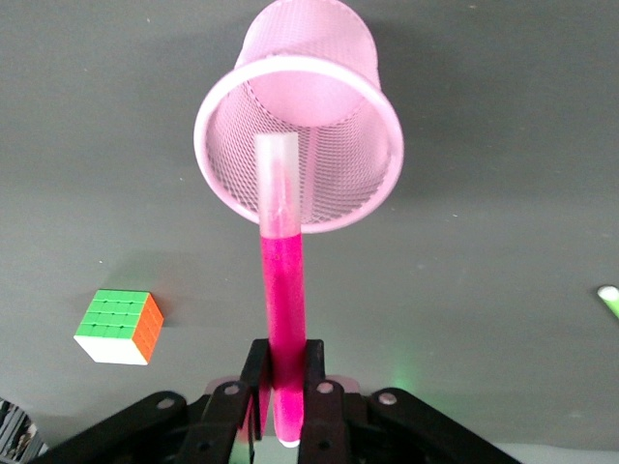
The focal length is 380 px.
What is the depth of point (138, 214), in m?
0.323
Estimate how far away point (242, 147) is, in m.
0.200
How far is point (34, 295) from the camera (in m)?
0.427
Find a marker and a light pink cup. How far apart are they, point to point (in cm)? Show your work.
Marker: pixel (286, 300), depth ~ 13.3 cm
Light pink cup: pixel (319, 58), depth ~ 12.7 cm
Offset in the image plane ~ 8.4 cm
Depth offset = 13.3 - 12.7 = 0.6 cm
Distance = sqrt(offset in the image plane**2 + depth offset**2) = sqrt(8.4**2 + 0.6**2) = 8.4 cm
